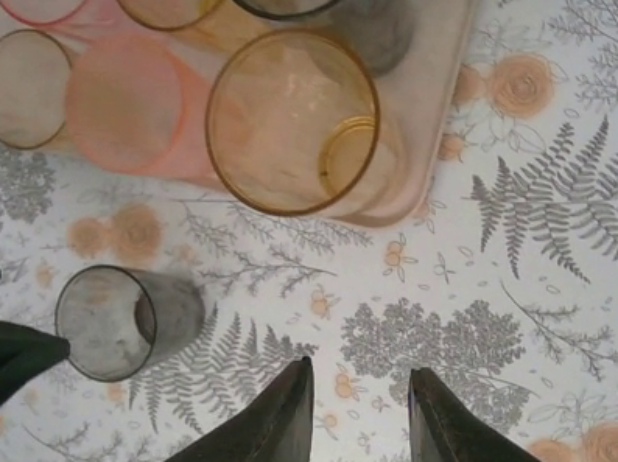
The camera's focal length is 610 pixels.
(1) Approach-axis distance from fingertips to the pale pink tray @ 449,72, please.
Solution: around 28.0 cm
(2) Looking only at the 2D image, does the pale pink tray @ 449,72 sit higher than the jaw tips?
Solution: yes
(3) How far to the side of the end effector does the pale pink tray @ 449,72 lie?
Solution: right 5.2 cm
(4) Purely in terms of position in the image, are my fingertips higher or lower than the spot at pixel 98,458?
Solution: higher
